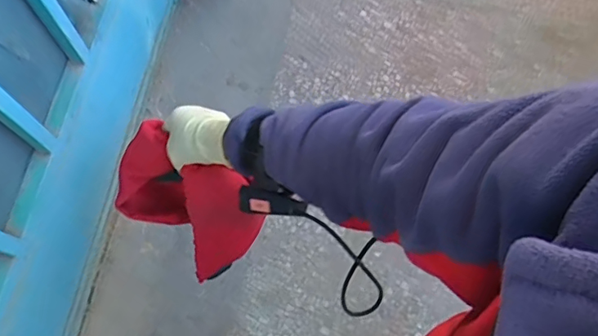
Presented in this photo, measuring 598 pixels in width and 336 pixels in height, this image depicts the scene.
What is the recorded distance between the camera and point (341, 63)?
39.47 inches

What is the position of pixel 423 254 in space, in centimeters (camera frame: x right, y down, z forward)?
(7.7, 5.4, 31.9)

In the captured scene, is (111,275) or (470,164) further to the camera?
(111,275)

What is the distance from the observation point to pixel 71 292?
768 millimetres

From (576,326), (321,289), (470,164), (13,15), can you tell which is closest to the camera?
(576,326)

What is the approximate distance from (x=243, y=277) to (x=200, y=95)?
1.165 ft

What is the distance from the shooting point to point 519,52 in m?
1.005

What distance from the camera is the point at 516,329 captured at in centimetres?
18.7

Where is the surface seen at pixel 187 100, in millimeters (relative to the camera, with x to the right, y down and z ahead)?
(-209, -126, 965)

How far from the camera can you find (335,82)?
3.254 ft

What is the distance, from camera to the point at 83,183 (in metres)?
0.756

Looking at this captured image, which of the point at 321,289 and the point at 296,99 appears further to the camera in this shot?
the point at 296,99

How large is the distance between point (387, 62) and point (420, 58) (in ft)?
0.221

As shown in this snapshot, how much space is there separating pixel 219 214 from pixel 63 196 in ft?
0.761

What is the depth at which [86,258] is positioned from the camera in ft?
2.606

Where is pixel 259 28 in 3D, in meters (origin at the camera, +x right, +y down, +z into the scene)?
(-0.079, -0.278, 1.027)

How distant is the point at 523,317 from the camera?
185mm

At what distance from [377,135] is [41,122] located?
43.0 centimetres

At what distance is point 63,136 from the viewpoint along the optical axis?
0.665 metres

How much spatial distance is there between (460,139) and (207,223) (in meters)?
0.411

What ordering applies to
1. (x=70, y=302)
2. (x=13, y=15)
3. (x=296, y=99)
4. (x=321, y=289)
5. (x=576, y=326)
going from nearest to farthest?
1. (x=576, y=326)
2. (x=13, y=15)
3. (x=70, y=302)
4. (x=321, y=289)
5. (x=296, y=99)

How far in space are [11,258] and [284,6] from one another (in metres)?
0.695

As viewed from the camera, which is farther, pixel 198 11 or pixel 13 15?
pixel 198 11
